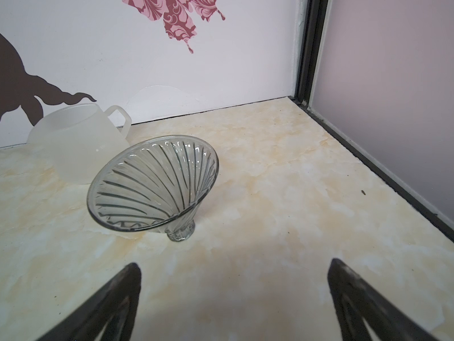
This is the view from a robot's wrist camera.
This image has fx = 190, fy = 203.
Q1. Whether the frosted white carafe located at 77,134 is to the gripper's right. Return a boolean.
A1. false

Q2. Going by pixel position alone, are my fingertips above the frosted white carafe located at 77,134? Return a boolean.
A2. false

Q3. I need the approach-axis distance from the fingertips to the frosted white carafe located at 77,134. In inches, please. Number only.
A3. 7.0

